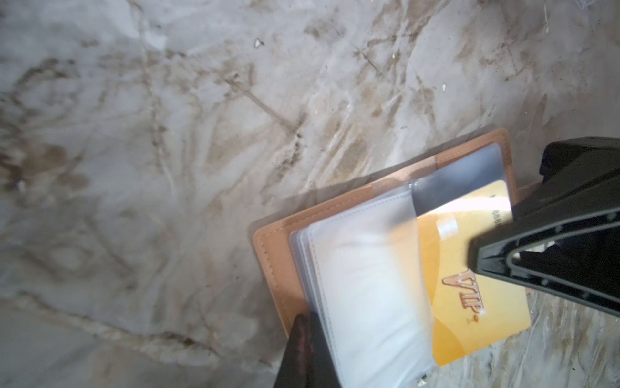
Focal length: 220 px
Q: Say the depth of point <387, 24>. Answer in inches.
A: Around 4.2 inches.
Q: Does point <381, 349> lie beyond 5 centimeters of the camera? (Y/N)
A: Y.
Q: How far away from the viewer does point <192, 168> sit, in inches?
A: Around 3.2 inches.
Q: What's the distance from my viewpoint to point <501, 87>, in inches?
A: Around 5.4 inches.
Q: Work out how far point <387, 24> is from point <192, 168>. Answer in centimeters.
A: Around 11.2 centimeters.
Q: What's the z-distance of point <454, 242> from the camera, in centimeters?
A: Around 10.3 centimeters.
